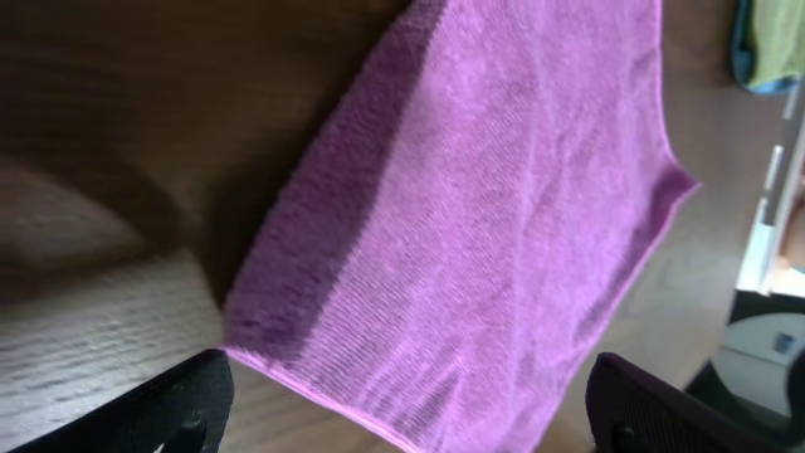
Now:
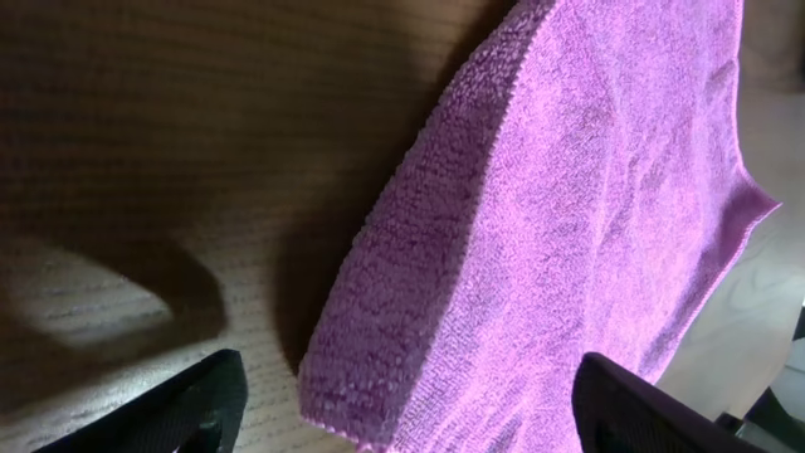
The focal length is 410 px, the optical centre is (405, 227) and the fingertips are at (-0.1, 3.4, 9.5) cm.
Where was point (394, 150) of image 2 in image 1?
[317, 112]
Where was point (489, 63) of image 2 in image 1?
[405, 32]
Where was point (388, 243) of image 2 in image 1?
[310, 194]
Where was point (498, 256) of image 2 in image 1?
[428, 218]
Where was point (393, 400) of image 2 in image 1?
[302, 324]
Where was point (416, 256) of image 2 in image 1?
[335, 205]
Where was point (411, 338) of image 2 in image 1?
[322, 272]
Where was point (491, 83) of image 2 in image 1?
[406, 50]
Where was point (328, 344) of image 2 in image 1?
[249, 281]
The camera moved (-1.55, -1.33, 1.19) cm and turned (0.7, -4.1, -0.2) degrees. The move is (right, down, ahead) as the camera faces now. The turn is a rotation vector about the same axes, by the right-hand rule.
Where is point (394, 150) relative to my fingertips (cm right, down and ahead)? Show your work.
Match in image 1: (317, 112)
Lens distortion: small
With the camera's turn undone = (317, 112) rotated by (-0.7, 4.1, 0.2) degrees = (348, 119)
Shift in x = 348 - 394 = -46 px
Pixels from centre = 348 - 405 = -57 px
Depth = (focal length * move right - pixels from centre * move ahead) / shift = (410 * (-1.55) - (-57) * 1.19) / (-46) = (-635.5 - (-67.83)) / (-46) = -567.67 / (-46) = 12.3 cm
Right of the camera = (x - centre x) * depth / focal length = (394 - 405) * 12.3 / 410 = -0.3 cm
Down from the camera = (y - centre y) * depth / focal length = (150 - 227) * 12.3 / 410 = -2.3 cm
From the fingertips = (right, down, depth) - fingertips = (-0.3, -2.3, 12.3) - (-0.1, 3.4, 9.5) = (-0.2, -5.7, 2.8) cm
If I closed now, would that point be between the fingertips? no
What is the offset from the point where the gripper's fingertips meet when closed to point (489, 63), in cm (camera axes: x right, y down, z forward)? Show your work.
Match in image 1: (405, 32)
Lens distortion: small
With the camera's turn undone = (405, 32) rotated by (-0.7, 4.1, 0.2) degrees = (435, 38)
Shift in x = 435 - 489 = -54 px
Pixels from centre = 435 - 405 = 30 px
Depth = (focal length * move right - pixels from centre * move ahead) / shift = (410 * (-1.55) - 30 * 1.19) / (-54) = (-635.5 - 35.7) / (-54) = -671.2 / (-54) = 12.4 cm
Right of the camera = (x - centre x) * depth / focal length = (489 - 405) * 12.4 / 410 = 2.5 cm
Down from the camera = (y - centre y) * depth / focal length = (63 - 227) * 12.4 / 410 = -5.0 cm
From the fingertips = (right, down, depth) - fingertips = (2.5, -5.0, 12.4) - (-0.1, 3.4, 9.5) = (2.6, -8.4, 2.9) cm
If I closed now, would that point be between the fingertips? no
